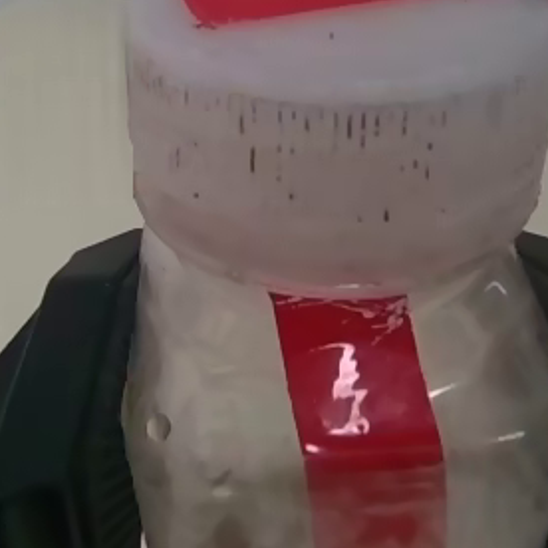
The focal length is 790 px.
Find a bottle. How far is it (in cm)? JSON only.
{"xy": [350, 413], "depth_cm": 6.3}
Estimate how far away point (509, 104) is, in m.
0.06
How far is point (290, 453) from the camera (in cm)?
6.3
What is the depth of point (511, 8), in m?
0.07
